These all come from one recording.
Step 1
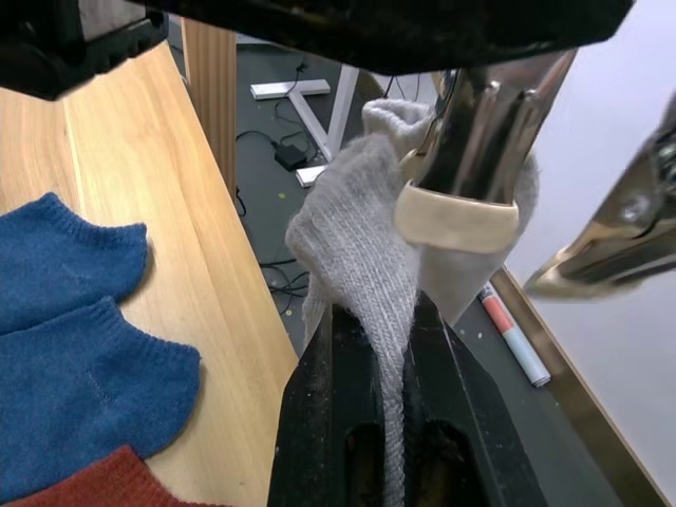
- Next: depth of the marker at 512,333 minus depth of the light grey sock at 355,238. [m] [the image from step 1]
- 1.017m
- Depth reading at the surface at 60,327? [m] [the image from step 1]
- 0.230m
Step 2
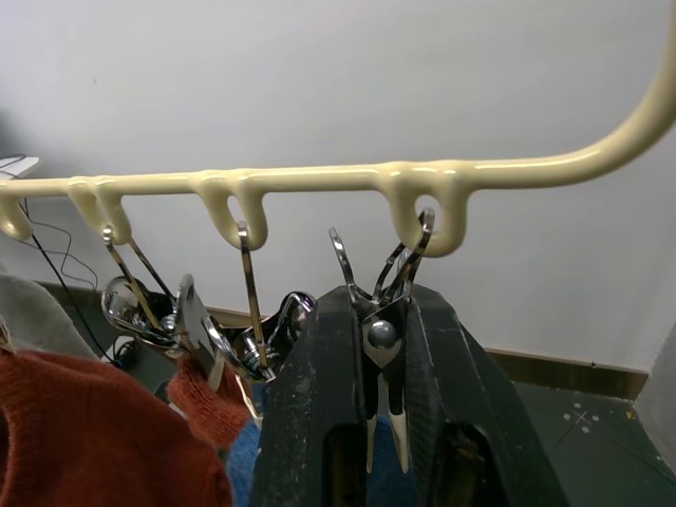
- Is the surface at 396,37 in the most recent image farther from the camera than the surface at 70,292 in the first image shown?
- Yes
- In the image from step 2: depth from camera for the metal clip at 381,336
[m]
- 0.086m
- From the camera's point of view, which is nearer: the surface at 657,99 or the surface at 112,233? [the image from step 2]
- The surface at 657,99
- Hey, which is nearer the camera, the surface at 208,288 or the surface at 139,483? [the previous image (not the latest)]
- The surface at 139,483
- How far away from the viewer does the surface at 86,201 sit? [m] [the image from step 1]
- 0.295m
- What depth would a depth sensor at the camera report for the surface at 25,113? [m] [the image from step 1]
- 0.344m
